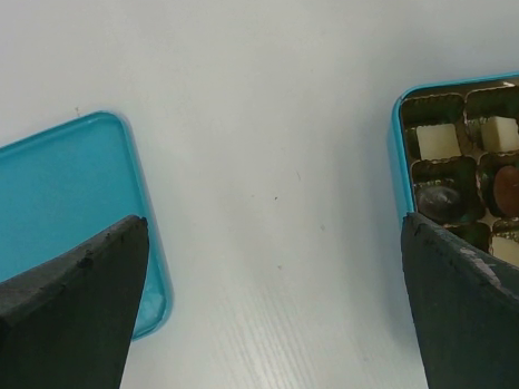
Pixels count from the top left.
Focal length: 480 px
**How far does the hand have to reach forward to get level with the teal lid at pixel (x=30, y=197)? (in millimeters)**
~152 mm.

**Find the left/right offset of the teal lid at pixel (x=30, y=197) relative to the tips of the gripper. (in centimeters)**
20.4 cm to the left.

